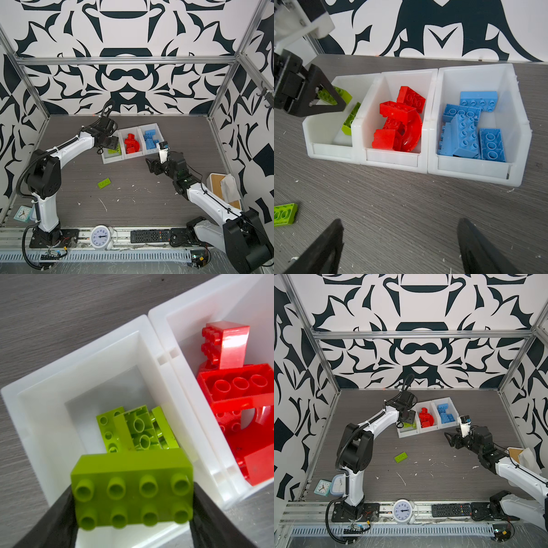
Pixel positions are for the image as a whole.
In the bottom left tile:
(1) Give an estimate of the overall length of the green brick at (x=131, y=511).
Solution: Approximately 5.8 centimetres.
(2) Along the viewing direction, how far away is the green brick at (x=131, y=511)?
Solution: Approximately 7.8 centimetres.
